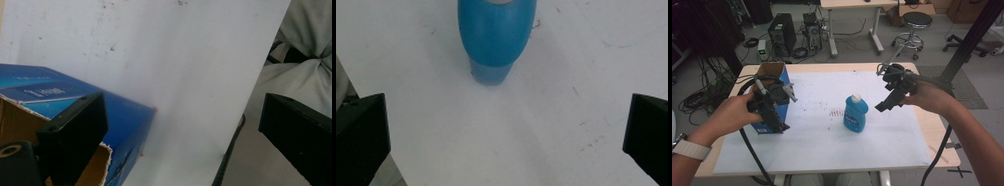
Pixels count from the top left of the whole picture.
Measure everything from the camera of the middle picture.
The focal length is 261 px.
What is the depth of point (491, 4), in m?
0.155
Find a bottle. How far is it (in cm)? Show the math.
Location: (496, 13)
Edge pixels: (458, 15), (534, 15)
Size in pixels = 534 - 458 = 76 px
Physical size ~ 5.0 cm
Distance = focal length * physical size / size in pixels = 261 * 5.0 / 76 = 17.2 cm
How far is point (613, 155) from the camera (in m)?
0.316
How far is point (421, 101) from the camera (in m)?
0.325
